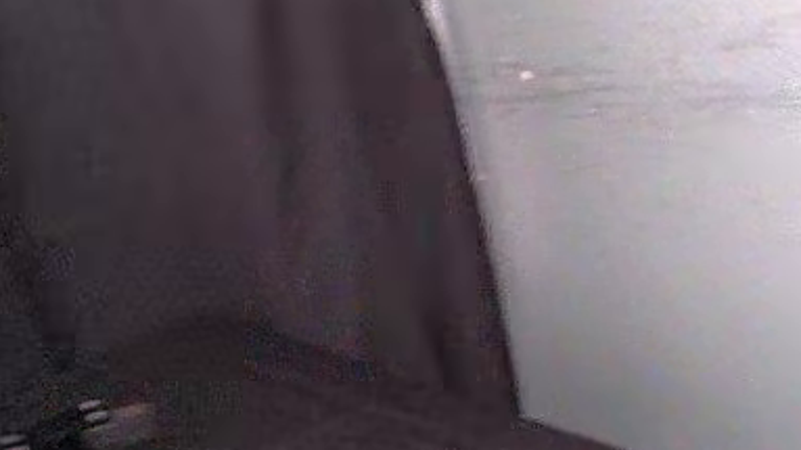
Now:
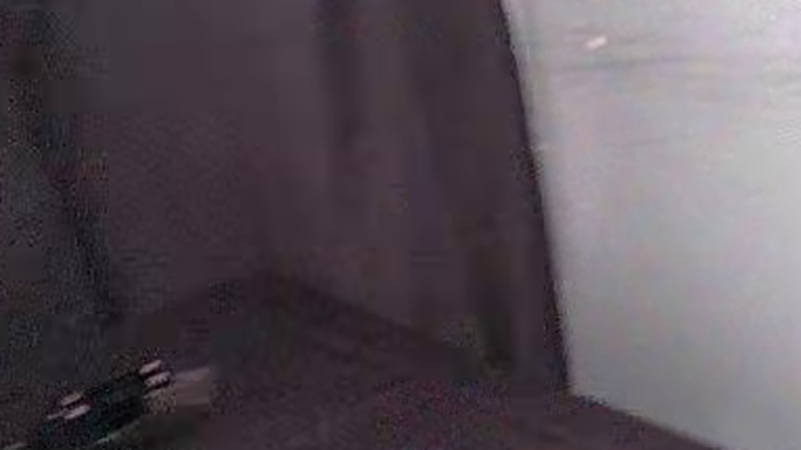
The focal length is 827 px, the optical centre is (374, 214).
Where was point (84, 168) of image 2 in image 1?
[28, 214]
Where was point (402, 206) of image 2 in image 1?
[347, 239]
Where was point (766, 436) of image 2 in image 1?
[706, 448]
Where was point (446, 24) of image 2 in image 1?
[381, 61]
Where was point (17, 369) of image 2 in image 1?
out of view
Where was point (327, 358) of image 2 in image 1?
[273, 392]
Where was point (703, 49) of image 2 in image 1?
[624, 78]
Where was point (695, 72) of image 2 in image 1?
[618, 100]
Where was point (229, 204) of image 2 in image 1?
[175, 244]
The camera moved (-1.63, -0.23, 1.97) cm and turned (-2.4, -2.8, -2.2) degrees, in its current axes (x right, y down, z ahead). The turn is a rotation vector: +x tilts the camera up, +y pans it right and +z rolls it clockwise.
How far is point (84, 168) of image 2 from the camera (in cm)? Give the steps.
Match in image 1: (28, 214)
Lens distortion: small
Corrected for the turn = (28, 214) rotated by (2.4, 2.8, 2.2) degrees = (75, 167)
Disparity in x = 75 - 84 = -9 px, too small to triangulate
Depth by eye ≈ 79.0 cm
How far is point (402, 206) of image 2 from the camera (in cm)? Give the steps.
Match in image 1: (347, 239)
Lens distortion: small
Corrected for the turn = (347, 239) rotated by (2.4, 2.8, 2.2) degrees = (387, 204)
Disparity in x = 387 - 402 = -15 px
Pixels from centre = 387 - 374 = 13 px
Depth = (focal length × move right - pixels from centre × move ahead) / disparity = (827 × (-1.63) - 13 × 1.97) / (-15) = (-1348.01 - 25.61) / (-15) = -1373.62 / (-15) = 91.6 cm
